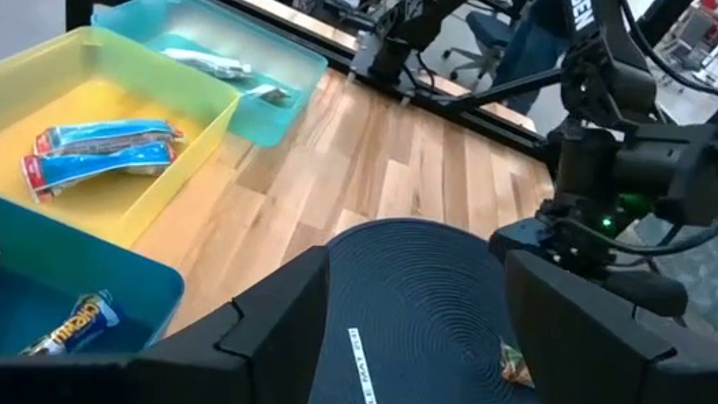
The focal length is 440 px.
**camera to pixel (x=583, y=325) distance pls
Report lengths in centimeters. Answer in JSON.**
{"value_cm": 7.1}

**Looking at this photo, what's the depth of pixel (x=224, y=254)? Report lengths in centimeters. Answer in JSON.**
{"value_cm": 44.0}

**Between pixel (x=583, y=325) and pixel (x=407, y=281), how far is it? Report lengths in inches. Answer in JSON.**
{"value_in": 17.1}

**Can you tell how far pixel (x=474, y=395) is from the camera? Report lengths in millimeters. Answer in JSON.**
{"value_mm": 421}

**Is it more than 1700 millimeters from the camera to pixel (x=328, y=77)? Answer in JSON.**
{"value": false}

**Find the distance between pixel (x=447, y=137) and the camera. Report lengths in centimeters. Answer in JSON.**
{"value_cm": 78.0}

